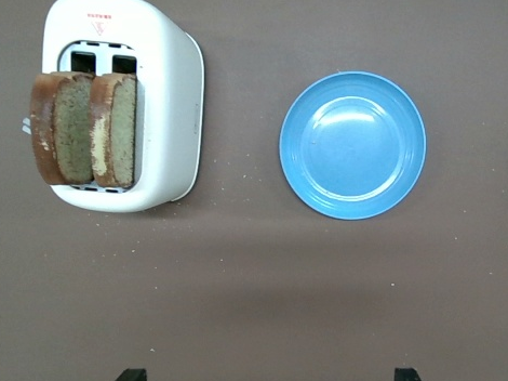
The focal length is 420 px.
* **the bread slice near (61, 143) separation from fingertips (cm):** 32
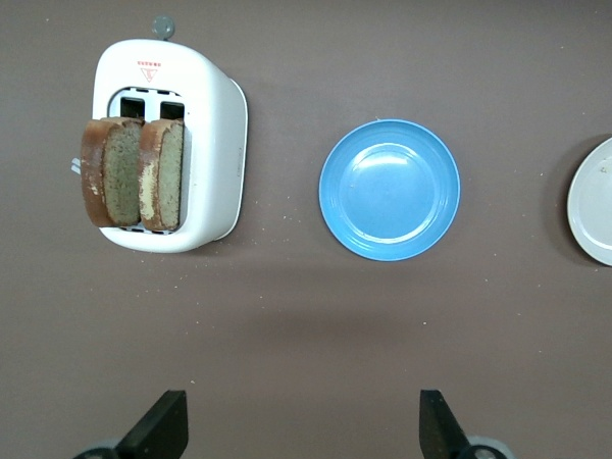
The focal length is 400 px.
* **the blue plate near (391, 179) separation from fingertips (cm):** 45
